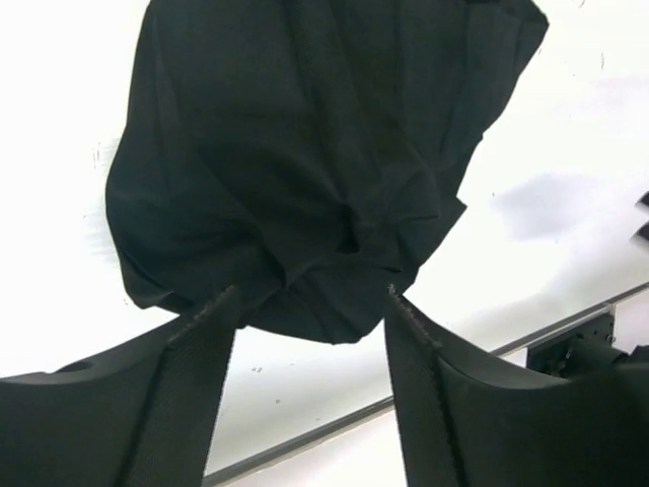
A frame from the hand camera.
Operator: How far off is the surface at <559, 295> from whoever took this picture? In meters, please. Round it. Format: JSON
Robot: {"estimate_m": 0.53}
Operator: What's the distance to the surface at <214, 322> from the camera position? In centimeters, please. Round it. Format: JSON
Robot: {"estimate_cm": 12}
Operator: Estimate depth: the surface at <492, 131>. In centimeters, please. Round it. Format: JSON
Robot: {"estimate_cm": 42}
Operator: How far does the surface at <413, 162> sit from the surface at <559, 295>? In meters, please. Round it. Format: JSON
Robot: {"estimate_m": 0.35}
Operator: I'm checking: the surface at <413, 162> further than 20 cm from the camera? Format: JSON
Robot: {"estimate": true}
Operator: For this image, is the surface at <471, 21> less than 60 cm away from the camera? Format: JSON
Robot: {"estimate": true}
